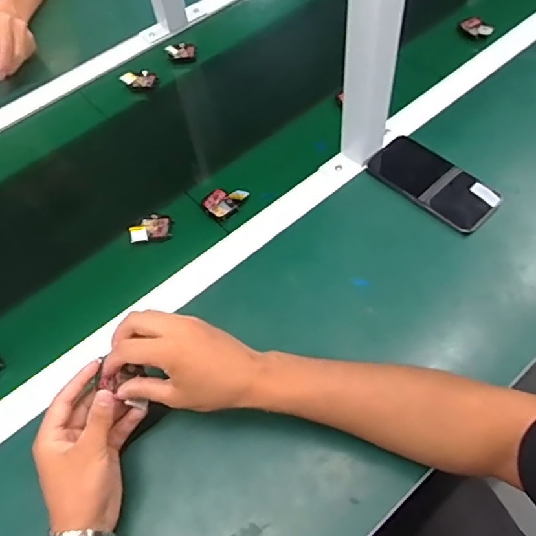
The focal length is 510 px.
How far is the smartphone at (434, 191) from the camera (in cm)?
64.1
